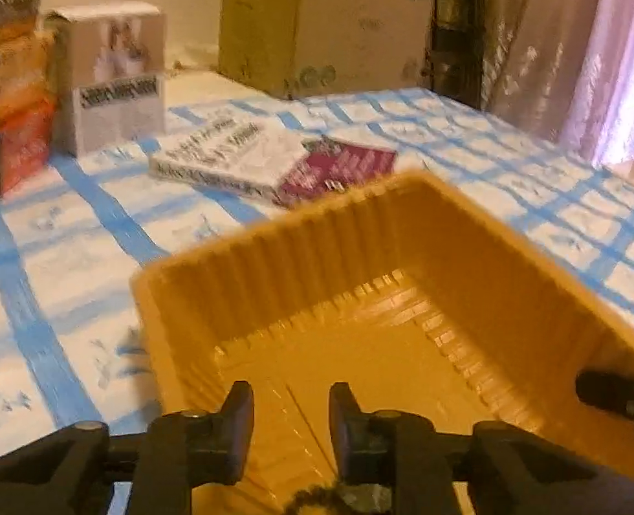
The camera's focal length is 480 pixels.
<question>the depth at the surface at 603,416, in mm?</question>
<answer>199 millimetres</answer>
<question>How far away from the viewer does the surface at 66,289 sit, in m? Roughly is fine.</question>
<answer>0.33 metres</answer>
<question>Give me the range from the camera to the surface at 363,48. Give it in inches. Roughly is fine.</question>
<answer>35 inches</answer>
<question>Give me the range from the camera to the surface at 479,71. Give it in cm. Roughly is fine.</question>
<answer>181 centimetres</answer>
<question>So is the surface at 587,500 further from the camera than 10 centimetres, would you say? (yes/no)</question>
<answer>no</answer>
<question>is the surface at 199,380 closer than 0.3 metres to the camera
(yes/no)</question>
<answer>yes</answer>
